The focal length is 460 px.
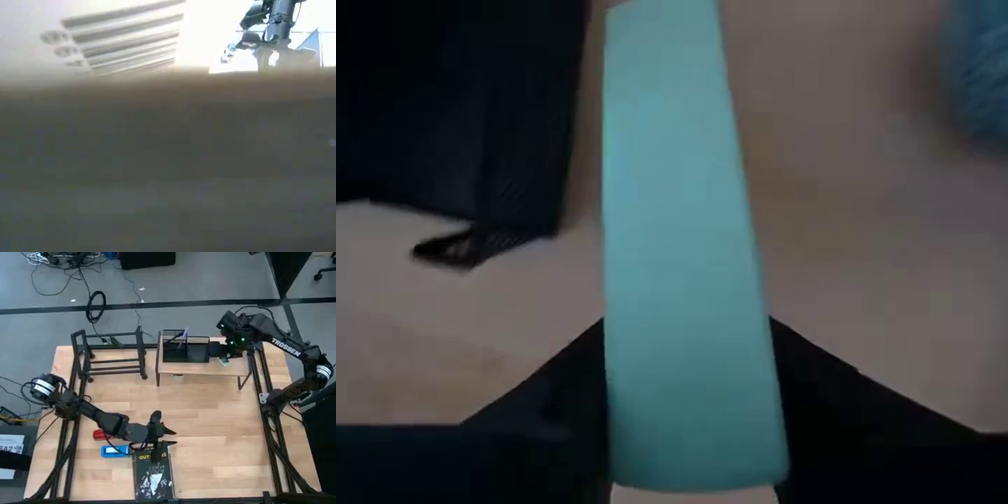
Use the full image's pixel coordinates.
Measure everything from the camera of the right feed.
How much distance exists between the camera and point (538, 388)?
6.6 centimetres

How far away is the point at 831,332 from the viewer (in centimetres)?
31.2

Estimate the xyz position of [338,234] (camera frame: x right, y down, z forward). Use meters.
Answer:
(-0.270, -0.014, 0.346)

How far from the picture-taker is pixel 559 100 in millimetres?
294

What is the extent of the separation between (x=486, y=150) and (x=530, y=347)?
0.151 m

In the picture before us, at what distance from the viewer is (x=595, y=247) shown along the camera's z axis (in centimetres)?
32.0

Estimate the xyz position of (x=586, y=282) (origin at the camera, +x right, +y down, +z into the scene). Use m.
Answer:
(-0.063, 0.022, 0.326)

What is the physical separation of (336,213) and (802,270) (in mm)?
359

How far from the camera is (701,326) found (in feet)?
0.256

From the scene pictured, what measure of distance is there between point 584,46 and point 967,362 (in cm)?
32.1

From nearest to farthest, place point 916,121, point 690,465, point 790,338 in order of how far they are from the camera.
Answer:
point 690,465, point 790,338, point 916,121

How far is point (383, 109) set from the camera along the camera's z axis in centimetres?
30.7

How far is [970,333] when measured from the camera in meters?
0.301

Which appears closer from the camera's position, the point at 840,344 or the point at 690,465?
the point at 690,465

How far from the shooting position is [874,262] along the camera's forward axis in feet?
0.984

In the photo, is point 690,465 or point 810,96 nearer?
point 690,465

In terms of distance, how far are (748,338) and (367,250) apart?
37.1cm
